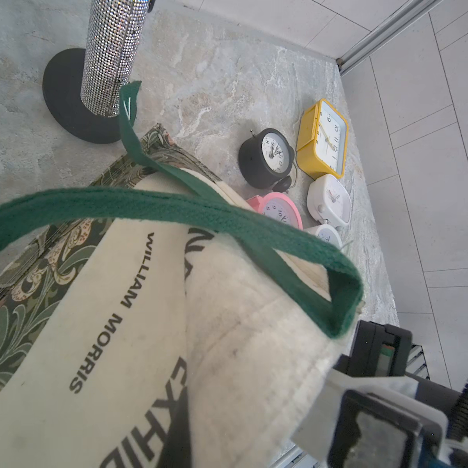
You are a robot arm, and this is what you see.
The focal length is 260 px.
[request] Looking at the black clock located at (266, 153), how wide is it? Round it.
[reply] 10 cm
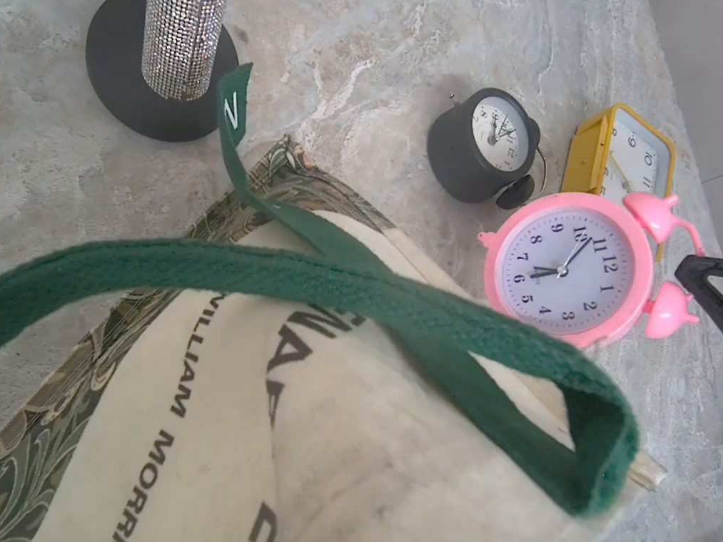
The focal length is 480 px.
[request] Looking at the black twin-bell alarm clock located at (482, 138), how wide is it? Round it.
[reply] 10 cm
